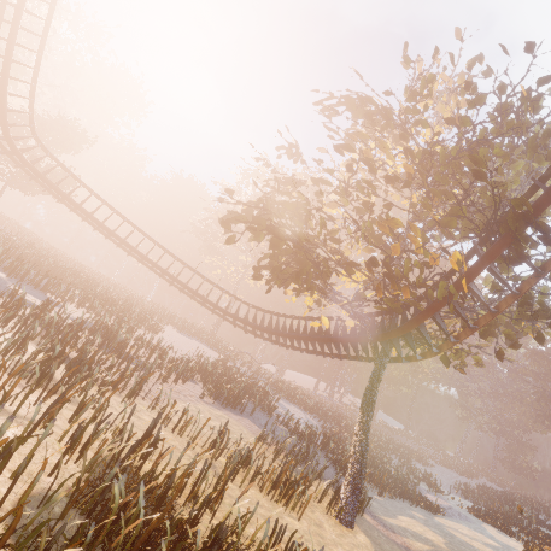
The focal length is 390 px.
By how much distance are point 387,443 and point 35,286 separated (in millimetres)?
43587

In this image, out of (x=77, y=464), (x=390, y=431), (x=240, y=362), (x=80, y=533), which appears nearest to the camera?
(x=80, y=533)

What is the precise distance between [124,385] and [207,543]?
8384 mm

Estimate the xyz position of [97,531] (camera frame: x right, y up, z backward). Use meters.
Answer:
(-2.74, -4.00, -6.63)

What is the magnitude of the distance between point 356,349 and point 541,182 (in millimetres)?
11095

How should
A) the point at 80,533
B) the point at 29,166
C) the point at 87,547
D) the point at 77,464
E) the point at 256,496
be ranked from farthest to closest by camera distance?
the point at 29,166
the point at 256,496
the point at 77,464
the point at 87,547
the point at 80,533

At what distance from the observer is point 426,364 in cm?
5714

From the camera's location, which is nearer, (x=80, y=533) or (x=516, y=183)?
(x=80, y=533)

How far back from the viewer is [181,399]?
17.8m

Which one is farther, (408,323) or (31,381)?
(408,323)

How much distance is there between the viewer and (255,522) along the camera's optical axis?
10.9 meters

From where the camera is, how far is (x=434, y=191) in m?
11.4

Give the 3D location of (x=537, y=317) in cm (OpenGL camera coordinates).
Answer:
(859, -137, -1183)

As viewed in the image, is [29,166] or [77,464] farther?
[29,166]

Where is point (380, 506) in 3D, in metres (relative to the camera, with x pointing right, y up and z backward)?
(5.66, -12.14, -20.47)

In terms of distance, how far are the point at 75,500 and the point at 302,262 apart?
9.82 m

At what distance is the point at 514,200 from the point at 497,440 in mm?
85624

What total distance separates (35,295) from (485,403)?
7966 cm

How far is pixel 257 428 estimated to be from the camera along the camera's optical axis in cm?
2066

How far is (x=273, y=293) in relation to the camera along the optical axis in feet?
210

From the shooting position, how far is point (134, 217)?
3245 inches

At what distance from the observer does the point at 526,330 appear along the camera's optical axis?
1749 cm

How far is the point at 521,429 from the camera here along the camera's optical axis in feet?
239
